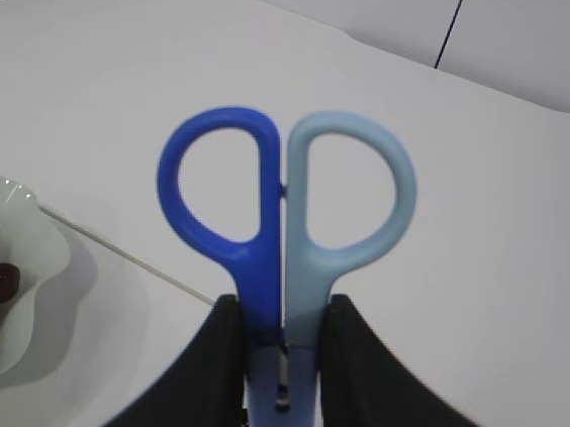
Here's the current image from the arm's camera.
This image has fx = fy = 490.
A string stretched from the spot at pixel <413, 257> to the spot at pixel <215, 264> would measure 17.1 centimetres.
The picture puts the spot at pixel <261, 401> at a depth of 12.3 centimetres.
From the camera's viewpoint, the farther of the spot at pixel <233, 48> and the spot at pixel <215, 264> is the spot at pixel <233, 48>.
